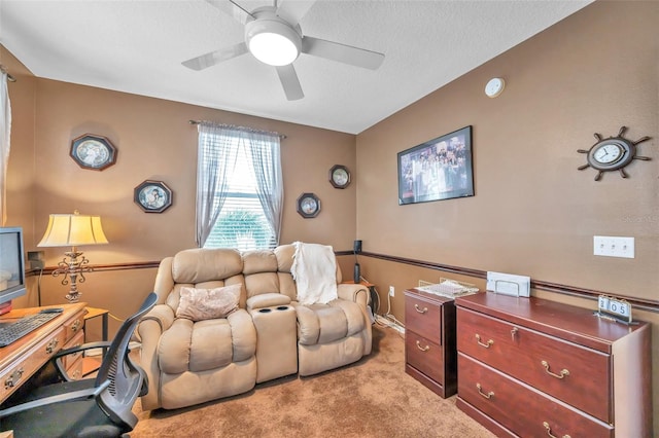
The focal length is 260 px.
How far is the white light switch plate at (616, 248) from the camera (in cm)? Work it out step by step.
Endpoints: (593, 246), (635, 248)
Real size ≈ 24.2 cm
Size in pixels = √((635 - 593)² + (248 - 246)²) = 42 px
Distance = focal length × real size / size in pixels = 260 × 24.2 / 42 = 149.8 cm
